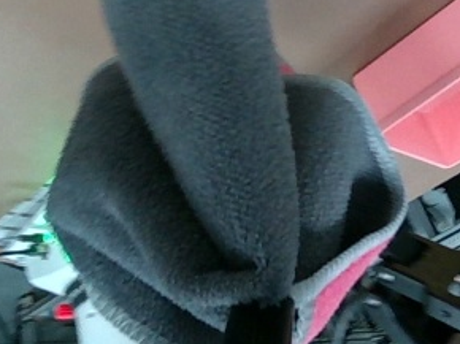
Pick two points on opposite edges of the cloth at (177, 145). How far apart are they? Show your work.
Actual size ≈ 8.5 cm
Opposite edges: (49, 218), (300, 76)
Size in the image = √((300 - 49)² + (218 - 76)²) = 288 px
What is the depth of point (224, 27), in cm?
15.8
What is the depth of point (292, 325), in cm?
14.9
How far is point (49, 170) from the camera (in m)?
0.816
